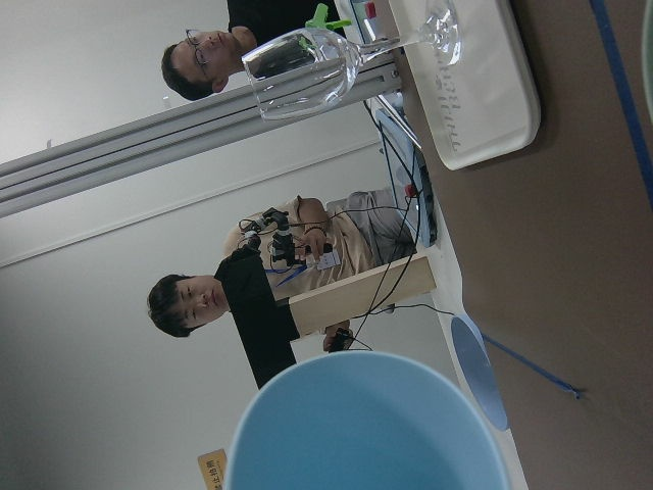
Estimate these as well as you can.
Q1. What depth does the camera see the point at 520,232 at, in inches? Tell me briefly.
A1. The distance between the lens and the point at 520,232 is 17.8 in.

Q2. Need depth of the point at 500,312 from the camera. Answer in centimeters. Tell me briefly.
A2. The point at 500,312 lies at roughly 57.4 cm from the camera.

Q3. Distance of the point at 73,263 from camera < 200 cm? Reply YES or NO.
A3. NO.

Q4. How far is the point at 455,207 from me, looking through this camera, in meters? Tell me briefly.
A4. The camera sees the point at 455,207 at a depth of 0.609 m.

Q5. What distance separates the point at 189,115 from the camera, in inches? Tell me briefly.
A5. The point at 189,115 is at a depth of 24.3 in.

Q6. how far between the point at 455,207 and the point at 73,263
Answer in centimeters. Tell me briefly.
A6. Measured in 3D, the distance from the point at 455,207 to the point at 73,263 is 240.4 cm.

